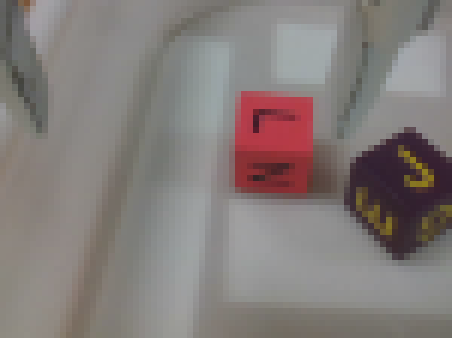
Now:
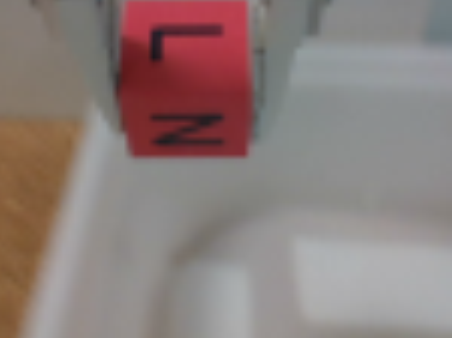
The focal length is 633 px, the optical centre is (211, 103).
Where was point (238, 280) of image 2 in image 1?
[225, 56]
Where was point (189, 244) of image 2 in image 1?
[185, 27]
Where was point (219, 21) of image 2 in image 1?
out of view
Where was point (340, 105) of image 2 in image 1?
out of view
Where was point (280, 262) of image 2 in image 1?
[264, 44]
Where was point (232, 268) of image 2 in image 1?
[221, 47]
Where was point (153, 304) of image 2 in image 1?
[150, 70]
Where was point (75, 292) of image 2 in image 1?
[73, 12]
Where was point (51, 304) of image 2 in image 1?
[52, 16]
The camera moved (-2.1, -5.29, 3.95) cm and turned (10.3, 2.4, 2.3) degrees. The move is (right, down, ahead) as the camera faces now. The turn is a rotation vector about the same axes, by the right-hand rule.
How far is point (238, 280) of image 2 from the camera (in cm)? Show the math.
In image 1: (225, 56)
Lens distortion: small
With the camera's turn undone = (225, 56) rotated by (-10.3, -2.4, -2.3) degrees = (199, 170)
Parallax in y = 170 - 280 = -110 px
Pixels from centre = 170 - 103 = 67 px
Depth = (focal length * move down - pixels from centre * move ahead) / parallax = (633 * (-5.29) - 67 * 3.95) / (-110) = (-3348.57 - 264.65) / (-110) = -3613.22 / (-110) = 32.8 cm
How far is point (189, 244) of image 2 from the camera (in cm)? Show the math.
In image 1: (185, 27)
Lens distortion: small
With the camera's turn undone = (185, 27) rotated by (-10.3, -2.4, -2.3) degrees = (158, 143)
Parallax in y = 143 - 244 = -101 px
Pixels from centre = 143 - 103 = 40 px
Depth = (focal length * move down - pixels from centre * move ahead) / parallax = (633 * (-5.29) - 40 * 3.95) / (-101) = (-3348.57 - 158) / (-101) = -3506.57 / (-101) = 34.7 cm
